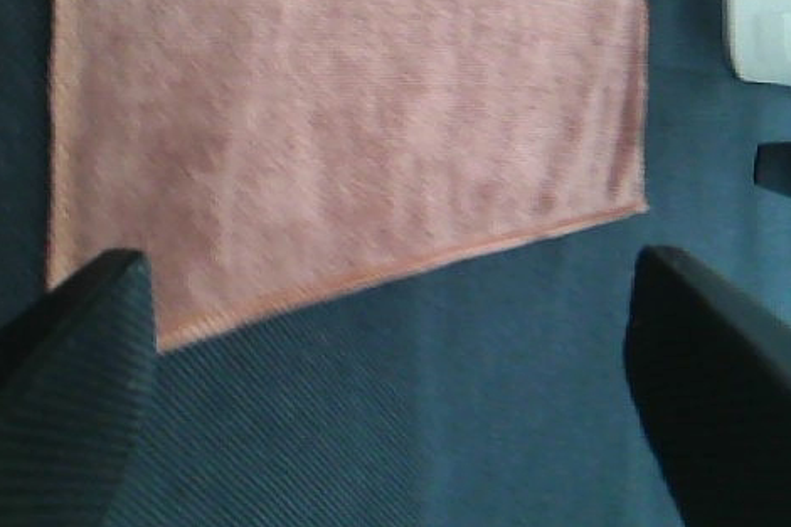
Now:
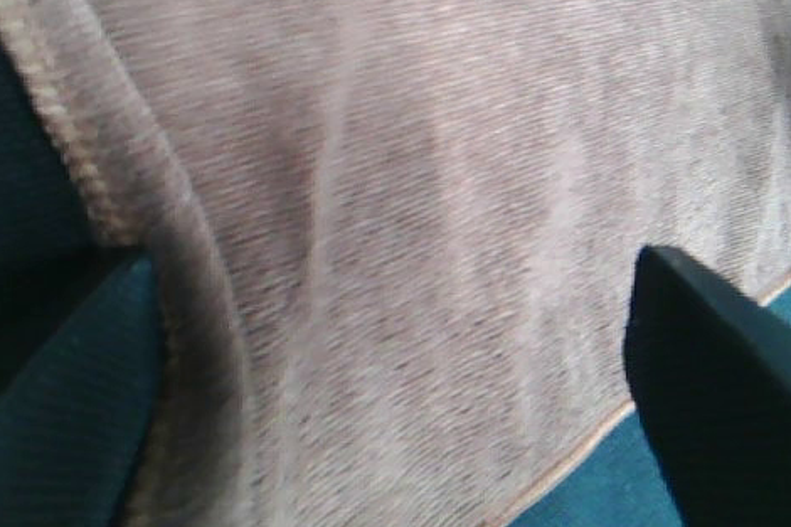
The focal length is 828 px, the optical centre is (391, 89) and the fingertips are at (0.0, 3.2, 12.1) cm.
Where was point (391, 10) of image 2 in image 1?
out of view
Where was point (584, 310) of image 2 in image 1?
[443, 171]
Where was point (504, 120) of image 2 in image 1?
[404, 19]
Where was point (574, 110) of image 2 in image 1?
[451, 32]
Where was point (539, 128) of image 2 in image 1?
[427, 33]
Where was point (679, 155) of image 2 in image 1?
[519, 96]
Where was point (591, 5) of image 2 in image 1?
out of view
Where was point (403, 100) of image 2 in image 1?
out of view
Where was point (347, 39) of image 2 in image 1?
out of view
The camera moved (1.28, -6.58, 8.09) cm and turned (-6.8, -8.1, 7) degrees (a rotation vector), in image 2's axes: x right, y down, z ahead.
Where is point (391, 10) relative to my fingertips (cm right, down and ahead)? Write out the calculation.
Match in image 1: out of view, so can't triangulate
Depth by eye ≈ 16.4 cm
Right of the camera = (x − centre x) × depth ÷ focal length = (391 − 391) × 16.4 ÷ 828 = 0.0 cm
Down from the camera = (y − centre y) × depth ÷ focal length = (10 − 89) × 16.4 ÷ 828 = -1.6 cm
From the fingertips = (right, down, depth) − fingertips = (0.0, -1.6, 16.4) − (0.0, 3.2, 12.1) = (0.0, -4.8, 4.3) cm
Would the fingertips close on that exact spot? no
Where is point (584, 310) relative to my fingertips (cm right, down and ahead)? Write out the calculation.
Match in image 1: (443, 171)
Lens distortion: small
Without the rotation = (443, 171) rotated by (6.8, 8.1, -7) degrees = (566, 59)
Shift in y = 59 − 310 = -251 px
Pixels from centre = 59 − 89 = -30 px
Depth = (focal length × move down − pixels from centre × move ahead) ÷ shift = (828 × (-6.58) − (-30) × 8.09) ÷ (-251) = (-5448.24 − (-242.7)) ÷ (-251) = -5205.54 ÷ (-251) = 20.7 cm
Right of the camera = (x − centre x) × depth ÷ focal length = (584 − 391) × 20.7 ÷ 828 = 4.8 cm
Down from the camera = (y − centre y) × depth ÷ focal length = (310 − 89) × 20.7 ÷ 828 = 5.5 cm
From the fingertips = (right, down, depth) − fingertips = (4.8, 5.5, 20.7) − (0.0, 3.2, 12.1) = (4.8, 2.3, 8.6) cm
Would the fingertips close on that exact spot? no
